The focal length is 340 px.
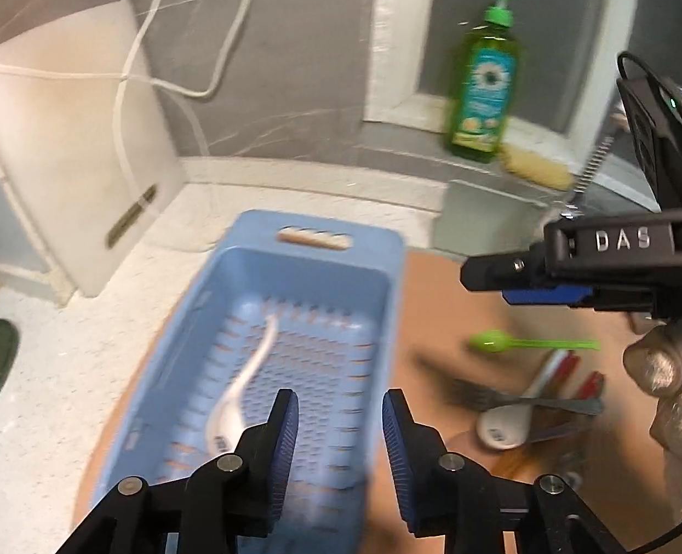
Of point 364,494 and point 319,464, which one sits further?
point 319,464

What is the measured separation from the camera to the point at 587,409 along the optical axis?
0.250 m

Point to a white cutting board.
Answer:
[62, 140]

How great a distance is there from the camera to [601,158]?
23.7 cm

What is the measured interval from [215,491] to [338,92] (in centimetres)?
46.8

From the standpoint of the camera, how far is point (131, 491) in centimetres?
5.6

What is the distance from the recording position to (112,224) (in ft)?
1.248

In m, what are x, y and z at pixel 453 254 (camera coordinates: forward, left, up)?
(0.444, -0.154, 0.033)

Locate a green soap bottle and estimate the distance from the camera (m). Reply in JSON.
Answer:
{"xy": [484, 91], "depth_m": 0.385}

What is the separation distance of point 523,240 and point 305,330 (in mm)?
315

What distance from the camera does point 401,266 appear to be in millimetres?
306

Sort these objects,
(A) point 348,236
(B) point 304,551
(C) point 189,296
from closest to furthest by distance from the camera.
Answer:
(B) point 304,551 → (C) point 189,296 → (A) point 348,236

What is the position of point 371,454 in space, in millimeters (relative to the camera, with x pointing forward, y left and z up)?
(188, -19, -109)

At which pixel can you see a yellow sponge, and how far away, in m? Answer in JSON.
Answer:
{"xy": [539, 167], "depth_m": 0.457}

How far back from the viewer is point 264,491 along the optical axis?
6.5cm

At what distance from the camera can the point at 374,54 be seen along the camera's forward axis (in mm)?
455

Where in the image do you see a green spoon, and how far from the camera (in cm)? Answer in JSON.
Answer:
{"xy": [495, 341], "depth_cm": 30.5}

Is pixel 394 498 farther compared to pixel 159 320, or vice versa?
pixel 159 320

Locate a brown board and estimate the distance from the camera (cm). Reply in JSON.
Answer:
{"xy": [435, 332], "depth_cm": 32.0}

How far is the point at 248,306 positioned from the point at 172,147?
13.25 inches

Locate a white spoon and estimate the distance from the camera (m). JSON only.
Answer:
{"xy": [228, 412], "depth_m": 0.256}

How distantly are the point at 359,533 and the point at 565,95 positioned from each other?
675 millimetres

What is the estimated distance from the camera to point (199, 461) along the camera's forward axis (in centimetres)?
23.8
